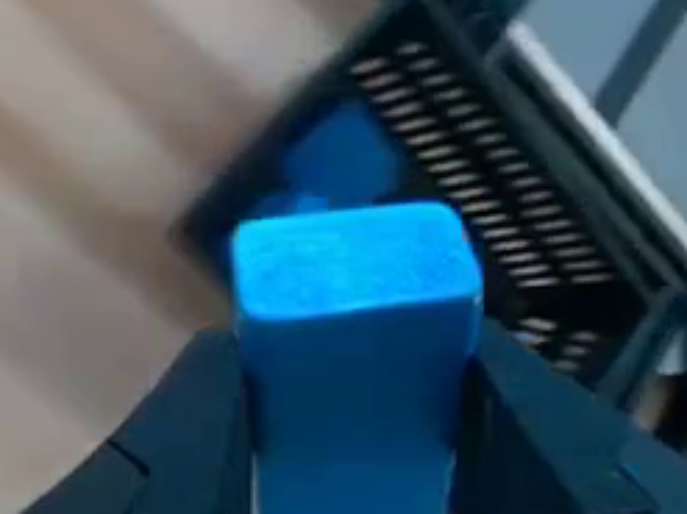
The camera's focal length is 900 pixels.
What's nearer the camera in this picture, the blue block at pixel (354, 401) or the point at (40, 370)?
The blue block at pixel (354, 401)
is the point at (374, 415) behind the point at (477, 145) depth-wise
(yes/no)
No
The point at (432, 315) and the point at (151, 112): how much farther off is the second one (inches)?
7.8 inches
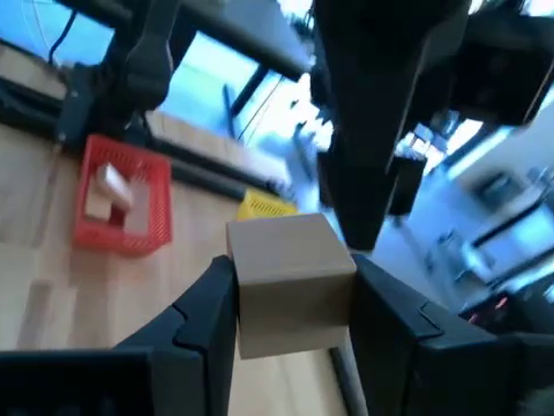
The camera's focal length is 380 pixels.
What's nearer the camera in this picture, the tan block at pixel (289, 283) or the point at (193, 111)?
The tan block at pixel (289, 283)
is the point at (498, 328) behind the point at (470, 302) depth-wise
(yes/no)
No
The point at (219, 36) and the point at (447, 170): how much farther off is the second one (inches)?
164.6 inches
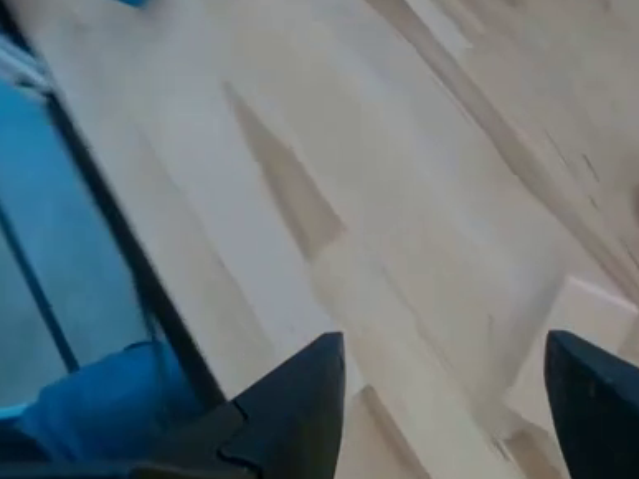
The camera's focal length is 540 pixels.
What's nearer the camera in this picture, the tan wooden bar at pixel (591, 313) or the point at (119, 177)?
The tan wooden bar at pixel (591, 313)
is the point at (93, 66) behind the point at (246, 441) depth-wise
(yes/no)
Yes
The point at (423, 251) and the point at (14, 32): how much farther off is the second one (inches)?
8.5 inches
